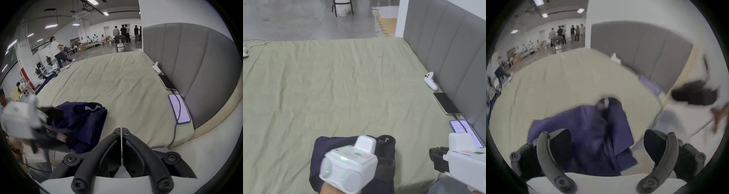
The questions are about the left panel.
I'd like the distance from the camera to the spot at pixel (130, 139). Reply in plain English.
Seen from the camera, the spot at pixel (130, 139) lies at a depth of 0.073 metres.
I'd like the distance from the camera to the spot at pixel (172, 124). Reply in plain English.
Seen from the camera, the spot at pixel (172, 124) lies at a depth of 0.227 metres.
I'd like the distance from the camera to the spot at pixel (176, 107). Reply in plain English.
Seen from the camera, the spot at pixel (176, 107) lies at a depth of 0.265 metres.
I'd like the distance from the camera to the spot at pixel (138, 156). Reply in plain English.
Seen from the camera, the spot at pixel (138, 156) lies at a depth of 0.051 metres.
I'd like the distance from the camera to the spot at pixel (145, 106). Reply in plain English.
Seen from the camera, the spot at pixel (145, 106) lies at a depth of 0.303 metres.
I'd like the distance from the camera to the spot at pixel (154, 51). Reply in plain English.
Seen from the camera, the spot at pixel (154, 51) lies at a depth of 0.528 metres.
